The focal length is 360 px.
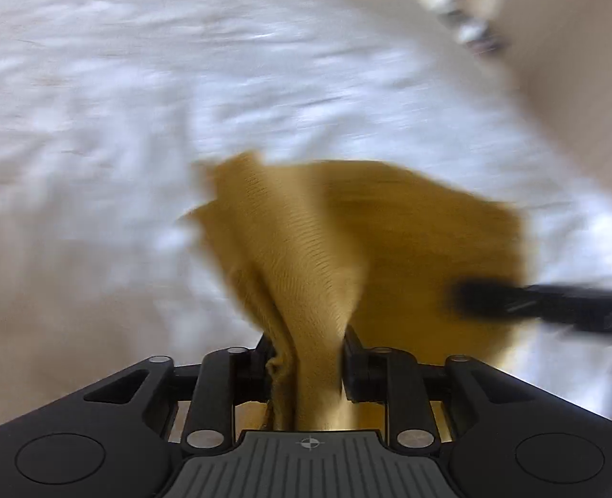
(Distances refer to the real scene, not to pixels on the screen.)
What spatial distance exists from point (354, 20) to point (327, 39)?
0.245 m

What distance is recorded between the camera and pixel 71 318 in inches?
7.44

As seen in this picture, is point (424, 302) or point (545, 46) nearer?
point (424, 302)

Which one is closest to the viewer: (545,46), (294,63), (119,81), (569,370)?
(119,81)

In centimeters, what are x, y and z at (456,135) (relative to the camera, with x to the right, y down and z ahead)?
(27.4, -20.7, 58.4)

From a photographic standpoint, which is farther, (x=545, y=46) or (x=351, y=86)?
(x=545, y=46)

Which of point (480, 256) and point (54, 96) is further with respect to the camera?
point (54, 96)

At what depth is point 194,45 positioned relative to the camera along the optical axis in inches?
15.79

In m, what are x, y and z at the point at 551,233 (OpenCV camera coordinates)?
(0.404, -0.027, 0.483)

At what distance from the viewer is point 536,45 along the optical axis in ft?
5.024

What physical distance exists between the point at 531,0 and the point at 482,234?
214.6 cm

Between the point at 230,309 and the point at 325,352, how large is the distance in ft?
0.492

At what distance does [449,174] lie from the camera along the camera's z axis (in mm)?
488

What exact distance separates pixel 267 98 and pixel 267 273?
34.3 centimetres

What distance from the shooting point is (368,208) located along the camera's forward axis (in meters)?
0.152

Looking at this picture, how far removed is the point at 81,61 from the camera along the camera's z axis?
0.300 m

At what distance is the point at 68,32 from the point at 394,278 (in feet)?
1.574

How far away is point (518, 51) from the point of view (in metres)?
1.586

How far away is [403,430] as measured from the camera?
2.46 inches

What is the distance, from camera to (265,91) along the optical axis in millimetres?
403

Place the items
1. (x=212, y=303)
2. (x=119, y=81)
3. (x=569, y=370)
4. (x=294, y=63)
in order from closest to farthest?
(x=212, y=303), (x=119, y=81), (x=569, y=370), (x=294, y=63)

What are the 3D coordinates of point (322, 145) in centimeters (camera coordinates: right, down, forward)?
(1.9, -11.6, 38.9)

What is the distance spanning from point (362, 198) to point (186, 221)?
163 mm
